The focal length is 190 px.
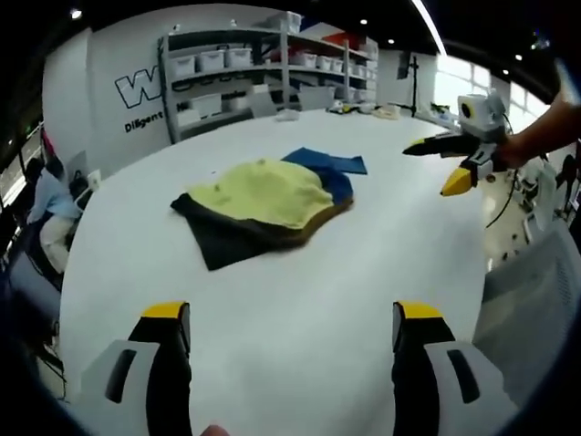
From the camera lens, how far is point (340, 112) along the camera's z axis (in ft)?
3.768

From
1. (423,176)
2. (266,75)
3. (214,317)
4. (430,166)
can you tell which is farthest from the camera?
(266,75)

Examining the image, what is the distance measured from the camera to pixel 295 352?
0.147 metres

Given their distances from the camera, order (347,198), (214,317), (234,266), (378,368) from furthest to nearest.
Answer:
(347,198), (234,266), (214,317), (378,368)

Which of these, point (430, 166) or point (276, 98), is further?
point (276, 98)

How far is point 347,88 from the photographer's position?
9.601 ft

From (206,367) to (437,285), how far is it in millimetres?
275

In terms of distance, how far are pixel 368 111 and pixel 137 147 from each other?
2544mm

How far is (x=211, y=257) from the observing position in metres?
0.238

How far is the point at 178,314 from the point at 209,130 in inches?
102.72

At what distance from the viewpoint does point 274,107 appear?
2.143 meters

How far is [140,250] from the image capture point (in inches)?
9.95

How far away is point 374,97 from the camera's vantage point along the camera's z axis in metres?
3.872

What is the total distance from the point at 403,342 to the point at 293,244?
200 millimetres

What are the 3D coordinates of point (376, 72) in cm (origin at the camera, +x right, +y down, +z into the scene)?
(205.2, -353.1, 337.0)

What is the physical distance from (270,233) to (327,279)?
9.8cm

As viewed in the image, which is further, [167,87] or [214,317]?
[167,87]

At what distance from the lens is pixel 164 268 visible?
0.227 m

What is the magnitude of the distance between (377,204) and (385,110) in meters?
1.484

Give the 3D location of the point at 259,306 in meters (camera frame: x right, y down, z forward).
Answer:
(-0.033, 0.093, 0.188)

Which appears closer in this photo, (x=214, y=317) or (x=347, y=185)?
(x=214, y=317)

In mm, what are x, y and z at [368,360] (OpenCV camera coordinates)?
(71, 131, 131)

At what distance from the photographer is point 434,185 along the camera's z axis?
0.372 m
